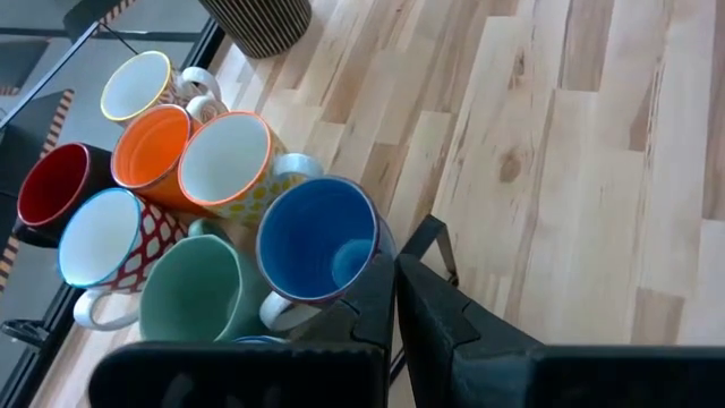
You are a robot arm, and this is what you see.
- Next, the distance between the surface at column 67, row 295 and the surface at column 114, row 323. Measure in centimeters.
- approximately 23.5 centimeters
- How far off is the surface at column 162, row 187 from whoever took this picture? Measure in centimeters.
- approximately 31.2 centimeters
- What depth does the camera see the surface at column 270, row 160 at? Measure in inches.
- approximately 10.8 inches
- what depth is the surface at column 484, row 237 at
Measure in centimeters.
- approximately 35.1 centimeters
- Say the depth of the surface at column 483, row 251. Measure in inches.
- approximately 13.7 inches
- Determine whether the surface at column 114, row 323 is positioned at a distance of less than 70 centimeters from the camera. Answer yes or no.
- yes
